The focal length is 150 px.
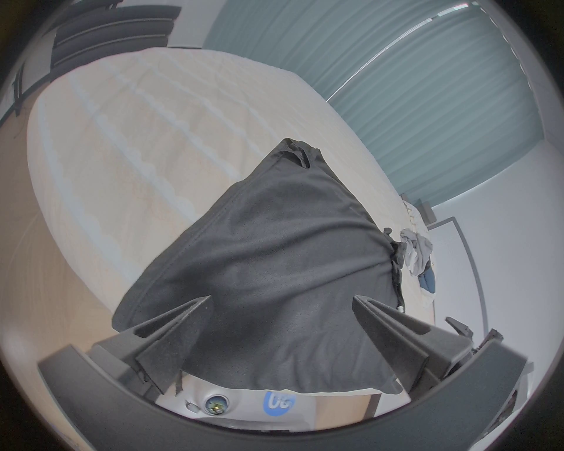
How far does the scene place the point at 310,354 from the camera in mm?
142

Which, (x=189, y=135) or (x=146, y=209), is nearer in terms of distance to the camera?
(x=146, y=209)

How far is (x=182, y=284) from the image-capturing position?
0.105m

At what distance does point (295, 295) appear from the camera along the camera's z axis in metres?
0.163

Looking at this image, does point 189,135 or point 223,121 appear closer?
point 189,135

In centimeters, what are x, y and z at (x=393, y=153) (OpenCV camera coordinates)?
(113.5, -72.7, 122.5)

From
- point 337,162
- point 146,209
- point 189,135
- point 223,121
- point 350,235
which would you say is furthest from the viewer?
point 337,162

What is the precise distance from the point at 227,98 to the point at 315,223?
287 millimetres

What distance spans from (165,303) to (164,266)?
30 millimetres

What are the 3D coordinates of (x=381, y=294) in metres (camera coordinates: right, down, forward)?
(0.232, 0.161, 0.292)

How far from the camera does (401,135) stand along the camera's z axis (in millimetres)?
1078

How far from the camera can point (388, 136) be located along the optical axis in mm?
1141

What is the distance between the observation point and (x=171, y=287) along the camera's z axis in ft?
0.327

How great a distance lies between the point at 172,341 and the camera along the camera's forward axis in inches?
1.93

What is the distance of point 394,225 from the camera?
23.15 inches

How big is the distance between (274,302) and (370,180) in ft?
2.156

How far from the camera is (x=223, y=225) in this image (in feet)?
0.476

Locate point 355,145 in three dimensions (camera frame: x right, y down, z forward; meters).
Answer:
(0.431, -0.458, 0.758)

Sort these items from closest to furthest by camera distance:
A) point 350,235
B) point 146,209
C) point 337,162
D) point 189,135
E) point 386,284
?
point 146,209 < point 189,135 < point 350,235 < point 386,284 < point 337,162

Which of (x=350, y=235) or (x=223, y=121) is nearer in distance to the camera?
(x=223, y=121)

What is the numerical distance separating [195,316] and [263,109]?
0.374m

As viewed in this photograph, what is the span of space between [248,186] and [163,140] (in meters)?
0.119

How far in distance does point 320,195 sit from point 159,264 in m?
0.254
